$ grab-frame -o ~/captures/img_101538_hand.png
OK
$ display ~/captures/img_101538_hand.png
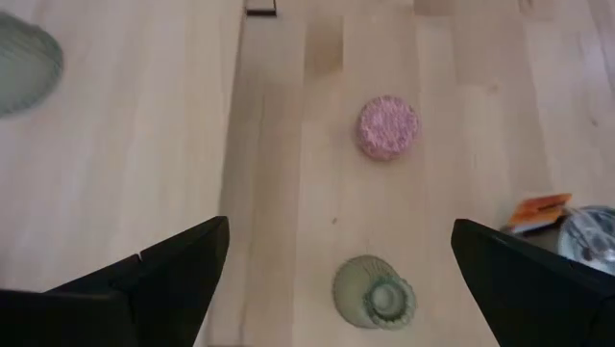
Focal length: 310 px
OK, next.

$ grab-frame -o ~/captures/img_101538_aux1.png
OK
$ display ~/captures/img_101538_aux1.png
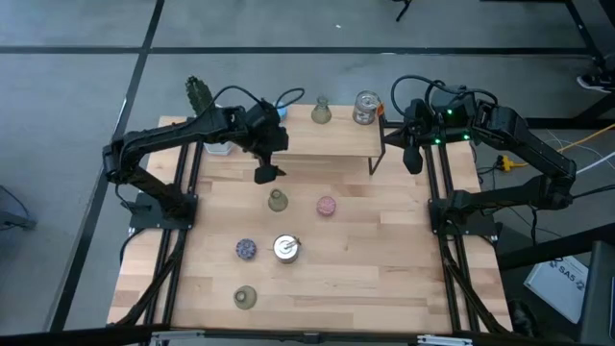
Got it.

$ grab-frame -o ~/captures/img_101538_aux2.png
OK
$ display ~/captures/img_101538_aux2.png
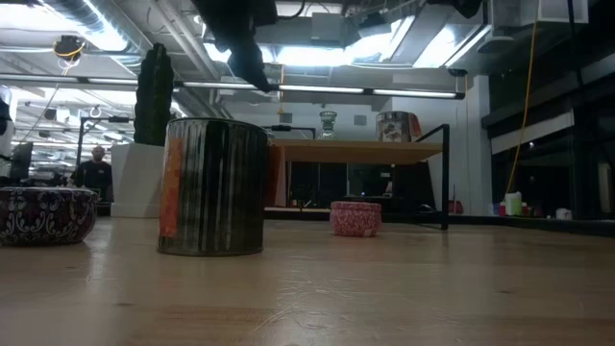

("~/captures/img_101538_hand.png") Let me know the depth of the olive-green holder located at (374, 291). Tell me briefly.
About 234 millimetres from the camera.
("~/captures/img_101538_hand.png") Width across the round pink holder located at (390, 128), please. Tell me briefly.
Something like 62 millimetres.
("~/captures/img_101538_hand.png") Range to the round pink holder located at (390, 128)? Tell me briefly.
It's about 318 millimetres away.
